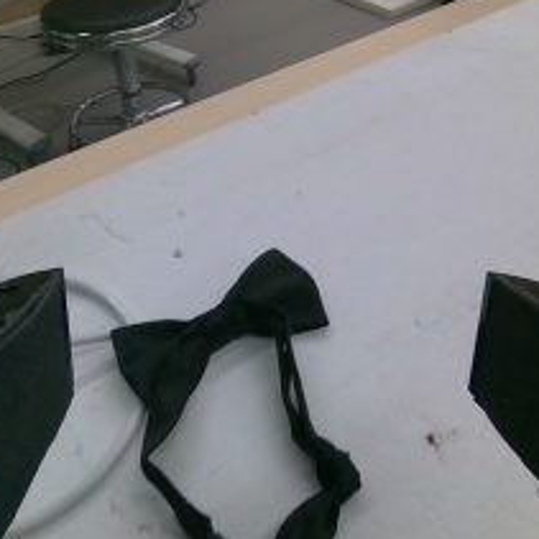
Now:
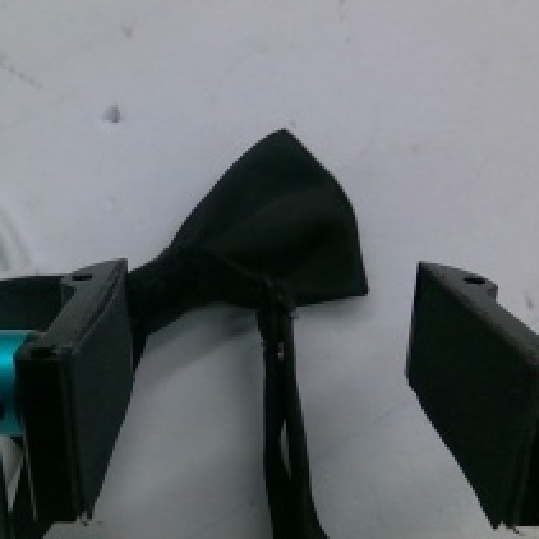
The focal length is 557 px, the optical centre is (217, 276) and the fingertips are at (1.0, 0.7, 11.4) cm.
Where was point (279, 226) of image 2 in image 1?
[277, 288]
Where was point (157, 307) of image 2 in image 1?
[219, 333]
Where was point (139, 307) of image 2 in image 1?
[210, 333]
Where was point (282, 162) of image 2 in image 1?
[274, 262]
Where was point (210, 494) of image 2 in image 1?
[251, 428]
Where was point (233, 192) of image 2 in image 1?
[250, 279]
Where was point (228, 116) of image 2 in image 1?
[242, 249]
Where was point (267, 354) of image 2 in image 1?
[278, 355]
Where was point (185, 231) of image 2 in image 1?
[226, 297]
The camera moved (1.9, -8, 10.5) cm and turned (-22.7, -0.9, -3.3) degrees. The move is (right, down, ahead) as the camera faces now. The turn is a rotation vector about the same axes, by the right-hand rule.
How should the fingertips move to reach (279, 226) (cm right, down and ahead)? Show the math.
In image 1: (277, 288)
Lens distortion: small
With the camera's turn undone = (277, 288) rotated by (22.7, 0.9, 3.3) degrees = (297, 61)
Disparity in y = 61 - 226 = -165 px
Pixels from centre = 61 - 276 = -215 px
Depth = (focal length · move down - pixels from centre · move ahead) / disparity = (557 · (-8) - (-215) · 10.5) / (-165) = (-4456 - (-2257.5)) / (-165) = -2198.5 / (-165) = 13.3 cm
Right of the camera = (x - centre x) · depth / focal length = (279 - 217) · 13.3 / 557 = 1.5 cm
Down from the camera = (y - centre y) · depth / focal length = (226 - 276) · 13.3 / 557 = -1.2 cm
Offset = (right, down, depth) - fingertips = (1.5, -1.2, 13.3) - (1.0, 0.7, 11.4) = (0.5, -1.9, 1.9) cm
Between the fingers? no
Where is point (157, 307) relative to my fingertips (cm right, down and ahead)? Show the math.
In image 1: (219, 333)
Lens distortion: small
With the camera's turn undone = (219, 333) rotated by (22.7, 0.9, 3.3) degrees = (231, 108)
Disparity in y = 108 - 307 = -199 px
Pixels from centre = 108 - 276 = -168 px
Depth = (focal length · move down - pixels from centre · move ahead) / disparity = (557 · (-8) - (-168) · 10.5) / (-199) = (-4456 - (-1764)) / (-199) = -2692 / (-199) = 13.5 cm
Right of the camera = (x - centre x) · depth / focal length = (157 - 217) · 13.5 / 557 = -1.5 cm
Down from the camera = (y - centre y) · depth / focal length = (307 - 276) · 13.5 / 557 = 0.8 cm
Offset = (right, down, depth) - fingertips = (-1.5, 0.8, 13.5) - (1.0, 0.7, 11.4) = (-2.5, 0.1, 2.1) cm
Between the fingers? no
